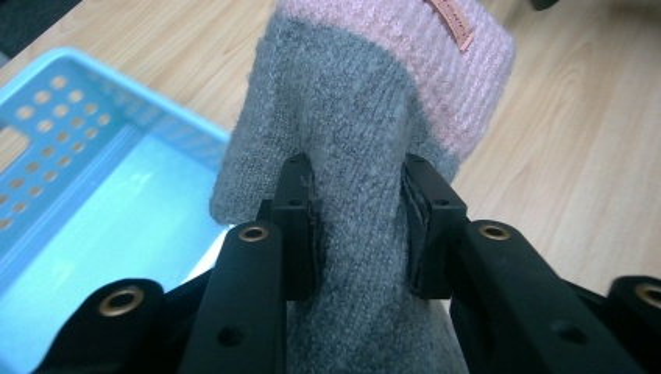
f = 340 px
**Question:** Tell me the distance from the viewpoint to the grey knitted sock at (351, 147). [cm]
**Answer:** 9.7 cm

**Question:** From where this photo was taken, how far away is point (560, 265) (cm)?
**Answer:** 25.2 cm

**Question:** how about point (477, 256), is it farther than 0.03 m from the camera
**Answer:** Yes

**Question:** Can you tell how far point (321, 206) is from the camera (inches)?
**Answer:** 3.7 in

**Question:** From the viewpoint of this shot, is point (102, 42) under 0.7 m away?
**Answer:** Yes

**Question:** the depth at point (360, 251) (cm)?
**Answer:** 8.8 cm

